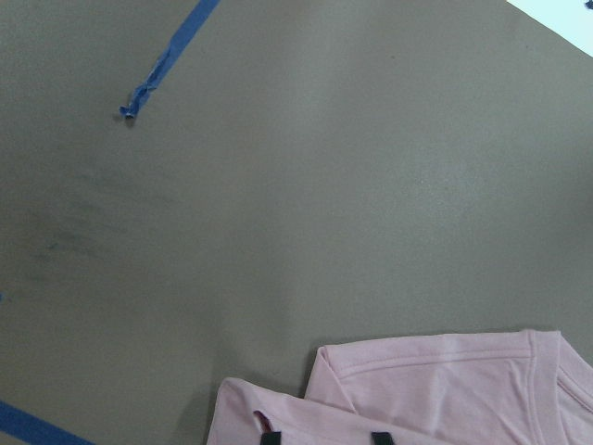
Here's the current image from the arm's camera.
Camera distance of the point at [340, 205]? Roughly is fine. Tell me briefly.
Estimated at 256 millimeters.
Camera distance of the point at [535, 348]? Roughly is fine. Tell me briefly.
Estimated at 261 millimeters.
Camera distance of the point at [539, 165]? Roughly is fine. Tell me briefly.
Estimated at 308 millimeters.
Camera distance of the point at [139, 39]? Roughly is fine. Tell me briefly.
Estimated at 251 millimeters.
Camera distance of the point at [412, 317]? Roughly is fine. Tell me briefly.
Estimated at 248 millimeters.
